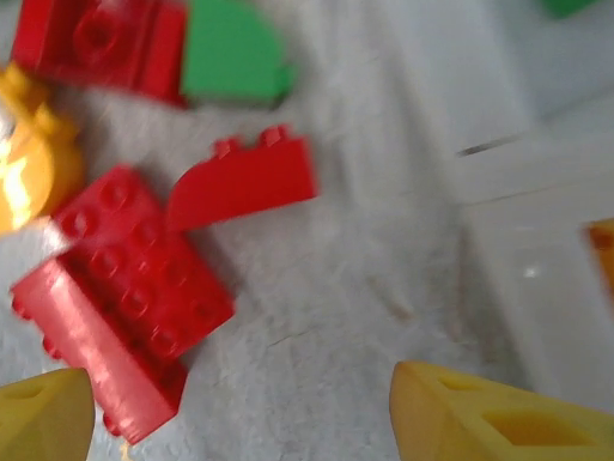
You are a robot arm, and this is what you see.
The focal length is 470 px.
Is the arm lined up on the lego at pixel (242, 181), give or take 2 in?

Yes.

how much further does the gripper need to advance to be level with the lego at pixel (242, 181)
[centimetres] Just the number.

6.3

